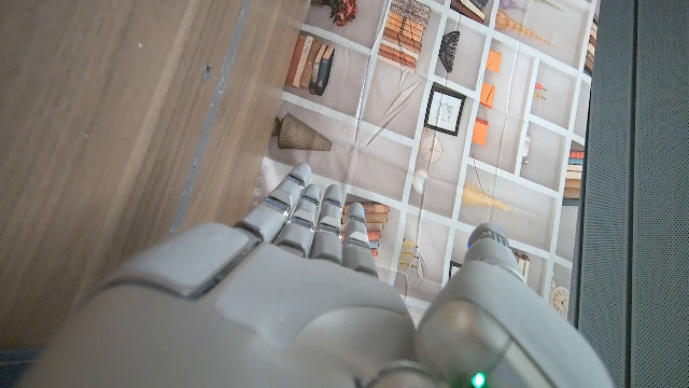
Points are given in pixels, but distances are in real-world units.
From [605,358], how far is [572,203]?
0.898 m

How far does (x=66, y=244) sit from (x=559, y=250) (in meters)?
0.916

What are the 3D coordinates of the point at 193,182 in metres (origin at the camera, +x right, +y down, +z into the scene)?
(-0.162, -0.019, 0.249)

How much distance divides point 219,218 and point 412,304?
0.459 meters

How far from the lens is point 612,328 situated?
1070mm

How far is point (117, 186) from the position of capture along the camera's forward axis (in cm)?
15.7

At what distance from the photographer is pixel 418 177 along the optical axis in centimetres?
59.5

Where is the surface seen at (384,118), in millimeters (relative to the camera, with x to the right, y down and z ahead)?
(89, -191, 589)

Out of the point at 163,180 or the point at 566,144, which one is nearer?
the point at 163,180

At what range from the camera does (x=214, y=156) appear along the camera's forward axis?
284mm

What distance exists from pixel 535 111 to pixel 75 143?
89.1cm

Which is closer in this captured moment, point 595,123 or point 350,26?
point 350,26

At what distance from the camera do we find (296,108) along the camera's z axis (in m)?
0.551

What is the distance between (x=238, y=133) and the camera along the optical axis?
13.54 inches

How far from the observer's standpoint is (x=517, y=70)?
67.2 cm

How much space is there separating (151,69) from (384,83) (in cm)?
52.5

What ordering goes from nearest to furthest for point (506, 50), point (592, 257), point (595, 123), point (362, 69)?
point (362, 69), point (506, 50), point (592, 257), point (595, 123)

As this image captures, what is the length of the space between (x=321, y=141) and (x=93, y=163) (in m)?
0.440

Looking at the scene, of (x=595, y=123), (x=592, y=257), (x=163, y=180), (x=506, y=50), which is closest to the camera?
(x=163, y=180)

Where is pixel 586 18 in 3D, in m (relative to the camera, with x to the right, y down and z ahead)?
(0.723, -0.515, 0.731)

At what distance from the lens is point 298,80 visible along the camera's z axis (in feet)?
1.830

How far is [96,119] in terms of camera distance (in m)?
0.132

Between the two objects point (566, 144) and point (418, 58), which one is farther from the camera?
point (566, 144)
